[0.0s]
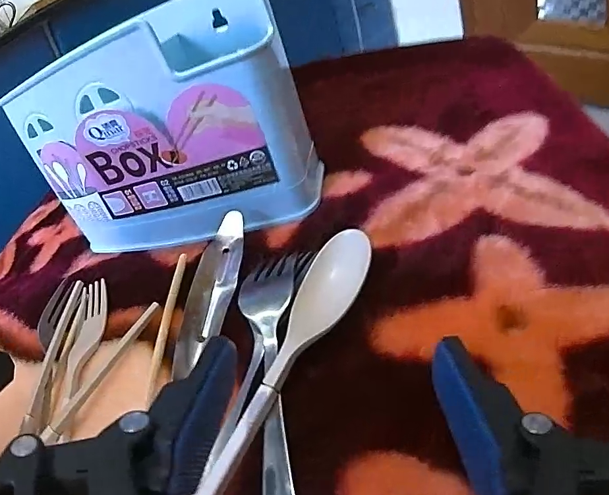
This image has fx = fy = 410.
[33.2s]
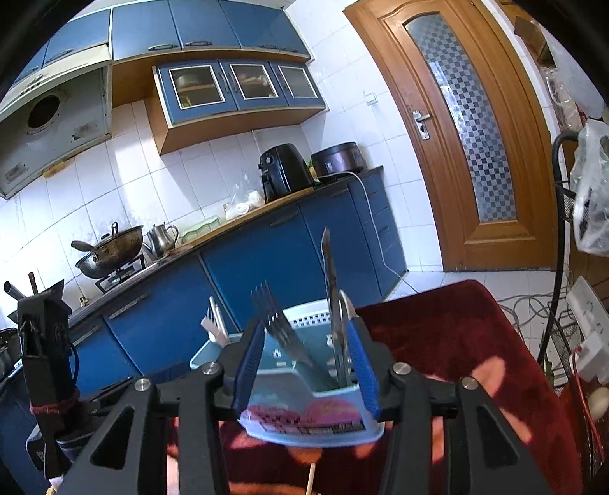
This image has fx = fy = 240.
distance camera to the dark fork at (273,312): 0.219 metres
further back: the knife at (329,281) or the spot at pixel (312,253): the spot at pixel (312,253)
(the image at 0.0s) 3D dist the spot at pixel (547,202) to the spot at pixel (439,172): 0.070 metres
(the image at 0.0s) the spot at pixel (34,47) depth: 0.554 metres
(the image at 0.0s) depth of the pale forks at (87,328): 0.208 metres
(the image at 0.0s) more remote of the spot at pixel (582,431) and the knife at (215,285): the knife at (215,285)
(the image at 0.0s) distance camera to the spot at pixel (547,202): 0.187 metres
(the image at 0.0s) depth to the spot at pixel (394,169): 0.248 metres
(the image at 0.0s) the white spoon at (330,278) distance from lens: 0.172 metres
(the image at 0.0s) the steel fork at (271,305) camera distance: 0.175 metres
